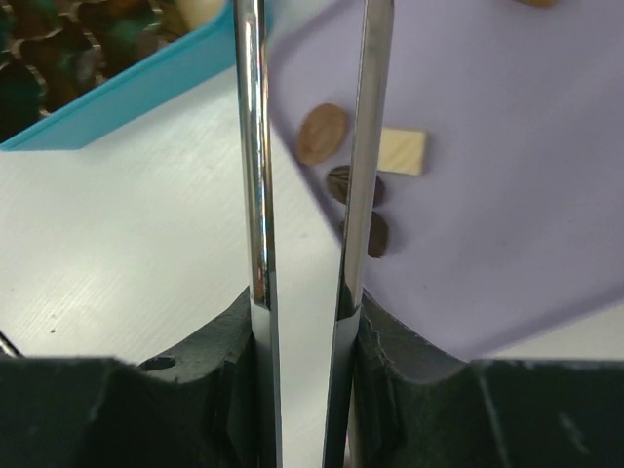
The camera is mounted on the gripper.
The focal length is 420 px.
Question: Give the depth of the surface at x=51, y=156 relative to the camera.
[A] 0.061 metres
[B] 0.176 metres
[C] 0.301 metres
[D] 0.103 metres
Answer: [C]

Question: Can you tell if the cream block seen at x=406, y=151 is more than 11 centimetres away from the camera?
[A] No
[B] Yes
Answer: [B]

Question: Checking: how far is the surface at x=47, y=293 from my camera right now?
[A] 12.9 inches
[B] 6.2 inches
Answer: [A]

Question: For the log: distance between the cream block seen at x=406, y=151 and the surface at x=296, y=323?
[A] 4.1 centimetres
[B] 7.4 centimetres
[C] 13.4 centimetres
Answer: [C]

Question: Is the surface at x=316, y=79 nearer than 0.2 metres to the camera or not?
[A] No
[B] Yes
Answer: [A]

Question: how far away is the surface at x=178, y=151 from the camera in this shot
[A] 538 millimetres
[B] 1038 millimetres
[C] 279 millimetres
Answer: [C]

